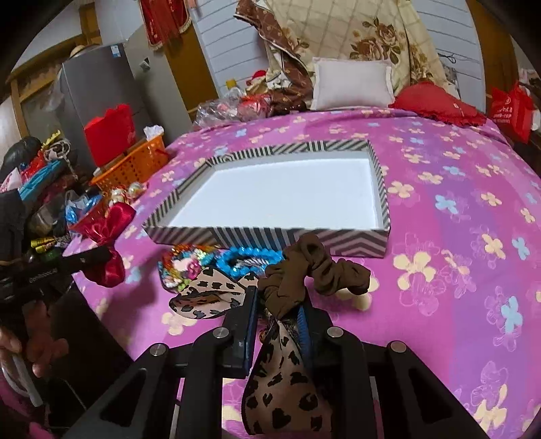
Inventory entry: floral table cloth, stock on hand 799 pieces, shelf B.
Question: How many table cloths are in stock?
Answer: 799 pieces

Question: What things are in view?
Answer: A white box with striped edges, a floral cloth, beaded items, a dark brown fabric item, an orange basket, a white cushion-like item and black gripper parts.

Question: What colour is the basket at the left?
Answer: The basket is orange.

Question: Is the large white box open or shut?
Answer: Open at the top

Question: Quick one: the surface at [216, 112] or the spot at [314, 267], which is farther out from the camera? Tell me briefly.
Answer: I'd go with the surface at [216, 112].

